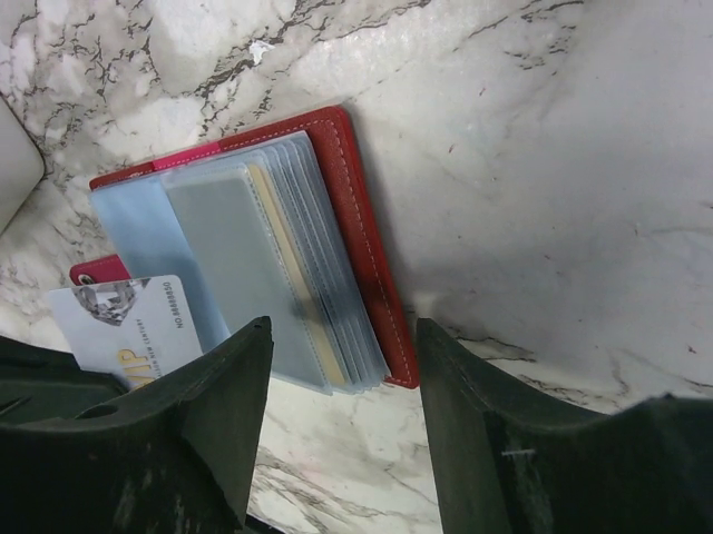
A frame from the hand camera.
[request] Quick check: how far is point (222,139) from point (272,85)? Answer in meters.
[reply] 0.03 meters
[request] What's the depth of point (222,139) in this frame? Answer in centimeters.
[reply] 16 centimeters
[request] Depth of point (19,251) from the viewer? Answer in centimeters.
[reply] 32 centimeters
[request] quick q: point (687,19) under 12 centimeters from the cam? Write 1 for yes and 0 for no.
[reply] 1
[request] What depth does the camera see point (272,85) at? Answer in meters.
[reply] 0.14 meters
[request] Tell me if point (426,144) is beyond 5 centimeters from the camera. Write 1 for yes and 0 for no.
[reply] 1
